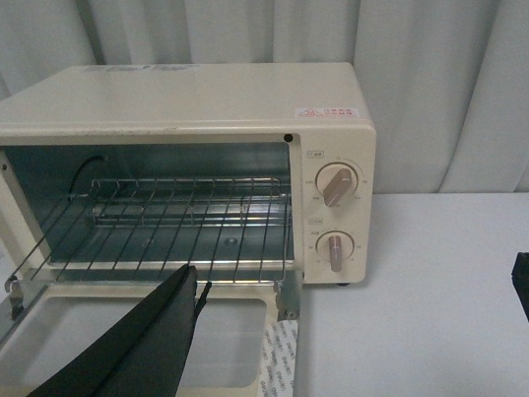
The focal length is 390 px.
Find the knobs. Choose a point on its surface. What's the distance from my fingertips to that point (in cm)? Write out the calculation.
Where the fingertips would meet: at (338, 267), depth ≈ 10.0 cm
Knobs: at (334, 184), depth ≈ 33.3 cm
Forward = object depth - fingertip depth = 33.3 - 10.0 = 23.3 cm
Right of the fingertips ≈ 1.5 cm
Down from the fingertips ≈ -1.8 cm
Straight-line distance = √(forward² + right² + down²) = √(23.3² + 1.5² + (-1.8)²) = 23.4 cm
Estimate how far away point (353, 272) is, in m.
0.398
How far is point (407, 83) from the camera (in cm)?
49.4
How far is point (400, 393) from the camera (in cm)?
33.3
